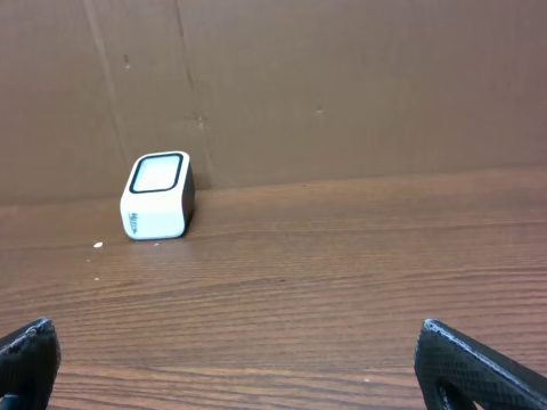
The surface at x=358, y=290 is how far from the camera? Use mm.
The depth is 378 mm.
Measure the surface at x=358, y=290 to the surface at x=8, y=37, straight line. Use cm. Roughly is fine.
My estimate is 65 cm.
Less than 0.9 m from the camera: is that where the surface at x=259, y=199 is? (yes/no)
yes
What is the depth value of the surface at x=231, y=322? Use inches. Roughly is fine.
About 14 in from the camera.
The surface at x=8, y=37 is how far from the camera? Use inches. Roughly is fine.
22 in from the camera.
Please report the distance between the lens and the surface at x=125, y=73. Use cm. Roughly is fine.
About 57 cm from the camera.
